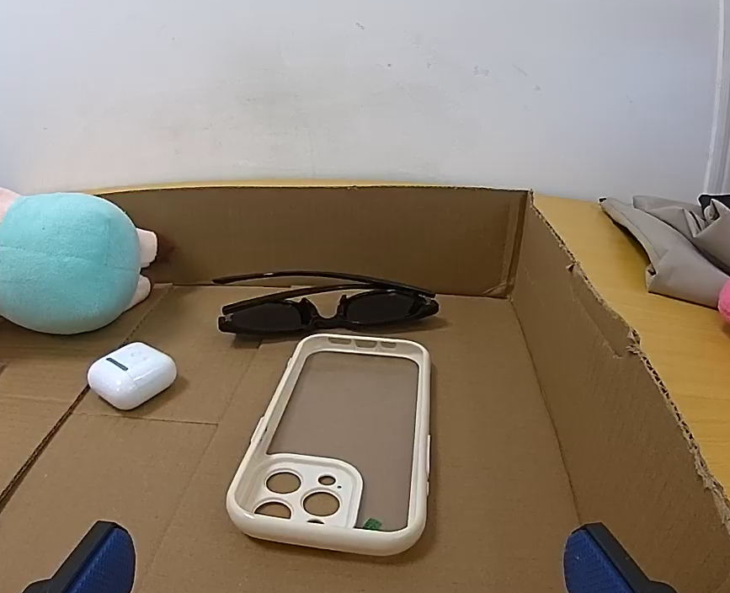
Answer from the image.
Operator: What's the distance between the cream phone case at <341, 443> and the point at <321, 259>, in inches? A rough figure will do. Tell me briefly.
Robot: Around 6 in, point to point.
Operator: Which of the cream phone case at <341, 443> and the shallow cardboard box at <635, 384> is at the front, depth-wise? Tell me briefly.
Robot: The shallow cardboard box, I think.
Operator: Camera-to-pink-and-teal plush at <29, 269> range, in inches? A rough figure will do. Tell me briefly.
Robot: Roughly 10 in.
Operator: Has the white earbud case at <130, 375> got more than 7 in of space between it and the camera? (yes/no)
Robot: yes
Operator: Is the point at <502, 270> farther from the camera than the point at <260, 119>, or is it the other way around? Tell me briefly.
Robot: Looks like the point at <260, 119>.
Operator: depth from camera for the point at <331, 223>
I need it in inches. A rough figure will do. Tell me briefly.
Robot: Maybe 13 in.
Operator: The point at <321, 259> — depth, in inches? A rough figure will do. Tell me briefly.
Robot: Roughly 13 in from the viewpoint.
